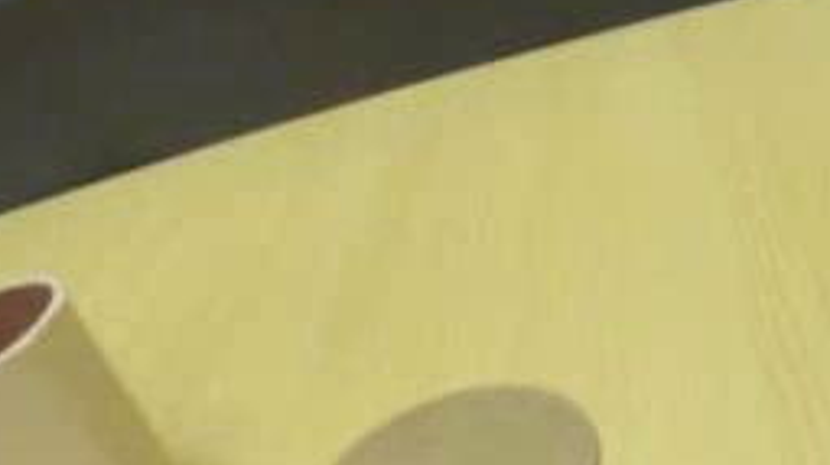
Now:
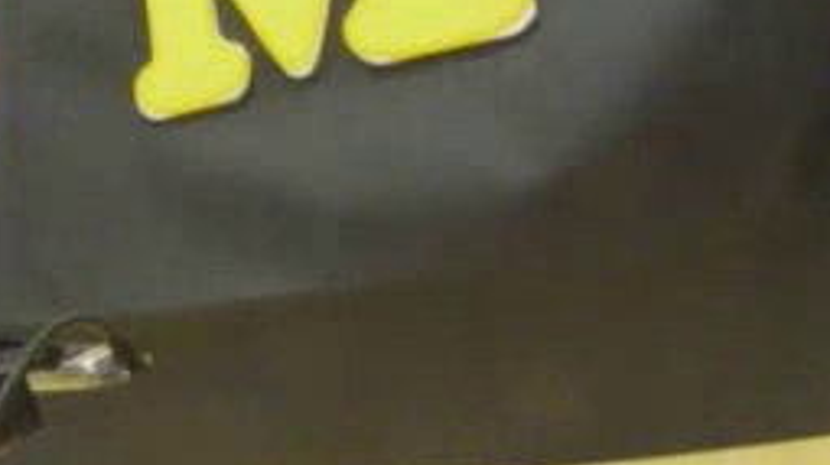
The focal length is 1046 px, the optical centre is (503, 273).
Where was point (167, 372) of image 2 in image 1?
[107, 13]
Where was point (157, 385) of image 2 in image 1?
[104, 27]
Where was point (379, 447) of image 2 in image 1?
[383, 56]
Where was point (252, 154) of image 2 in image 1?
out of view
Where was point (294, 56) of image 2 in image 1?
out of view
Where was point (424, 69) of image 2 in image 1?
out of view
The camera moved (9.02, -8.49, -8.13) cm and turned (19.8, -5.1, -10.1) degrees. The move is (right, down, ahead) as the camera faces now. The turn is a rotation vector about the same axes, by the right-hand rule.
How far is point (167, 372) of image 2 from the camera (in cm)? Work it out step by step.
Match in image 1: (107, 13)
Lens distortion: too large to triangulate
Depth by eye ≈ 86.0 cm
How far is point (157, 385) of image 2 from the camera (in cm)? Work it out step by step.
Match in image 1: (104, 27)
Lens distortion: too large to triangulate
Depth by eye ≈ 86.6 cm
